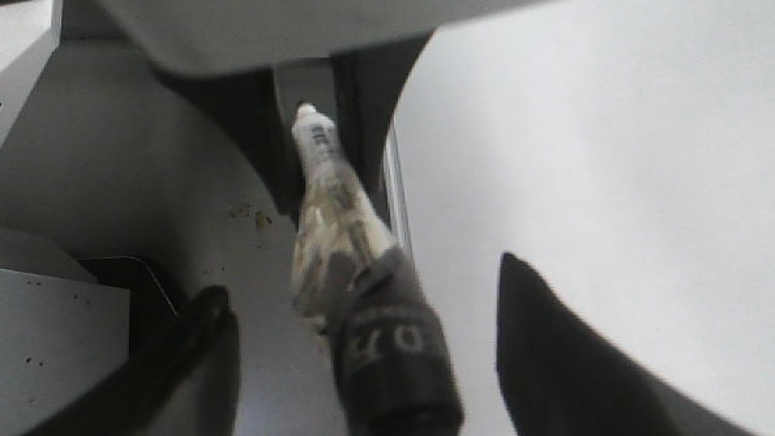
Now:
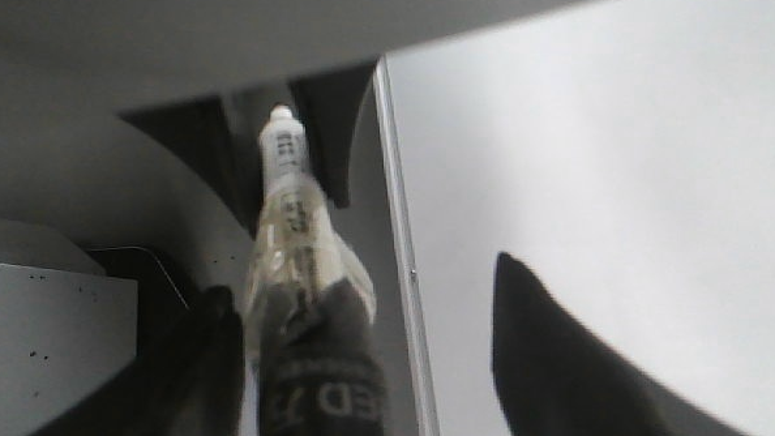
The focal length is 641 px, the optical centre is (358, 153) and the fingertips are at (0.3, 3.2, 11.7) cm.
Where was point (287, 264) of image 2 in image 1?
[342, 235]
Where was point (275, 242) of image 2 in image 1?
[326, 218]
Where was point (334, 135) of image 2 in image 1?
[374, 123]
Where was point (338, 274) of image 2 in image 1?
[387, 244]
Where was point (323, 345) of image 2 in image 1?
[393, 294]
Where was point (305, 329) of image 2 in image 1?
[372, 284]
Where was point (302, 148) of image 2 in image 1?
[335, 139]
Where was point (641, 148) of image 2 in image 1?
[633, 154]
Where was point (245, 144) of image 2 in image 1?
[286, 133]
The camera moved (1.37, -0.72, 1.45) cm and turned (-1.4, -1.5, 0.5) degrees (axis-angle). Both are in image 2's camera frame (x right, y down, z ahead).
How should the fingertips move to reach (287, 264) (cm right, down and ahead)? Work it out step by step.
Same point in image 1: (342, 235)
Lens distortion: small
With the camera's turn undone = (342, 235) rotated by (1.4, 1.5, -0.5) degrees = (359, 219)
Shift in x = 359 - 287 = 72 px
Pixels from centre = 359 - 358 = 1 px
Depth = (focal length * move right - pixels from centre * move ahead) / shift = (641 * 1.37 - 1 * 1.45) / 72 = (878.17 - 1.45) / 72 = 876.72 / 72 = 12.2 cm
Right of the camera = (x - centre x) * depth / focal length = (287 - 358) * 12.2 / 641 = -1.4 cm
Down from the camera = (y - centre y) * depth / focal length = (264 - 153) * 12.2 / 641 = 2.1 cm
From the fingertips = (right, down, depth) - fingertips = (-1.4, 2.1, 12.2) - (0.3, 3.2, 11.7) = (-1.7, -1.1, 0.5) cm
Would closing now pinch that exact spot? maybe
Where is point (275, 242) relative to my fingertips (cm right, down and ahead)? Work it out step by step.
Same point in image 1: (326, 218)
Lens distortion: small
With the camera's turn undone = (326, 218) rotated by (1.4, 1.5, -0.5) degrees = (343, 202)
Shift in x = 343 - 275 = 68 px
Pixels from centre = 343 - 358 = -15 px
Depth = (focal length * move right - pixels from centre * move ahead) / shift = (641 * 1.37 - (-15) * 1.45) / 68 = (878.17 - (-21.75)) / 68 = 899.92 / 68 = 13.2 cm
Right of the camera = (x - centre x) * depth / focal length = (275 - 358) * 13.2 / 641 = -1.7 cm
Down from the camera = (y - centre y) * depth / focal length = (242 - 153) * 13.2 / 641 = 1.8 cm
From the fingertips = (right, down, depth) - fingertips = (-1.7, 1.8, 13.2) - (0.3, 3.2, 11.7) = (-2.0, -1.4, 1.5) cm
Would closing now pinch that exact spot? no
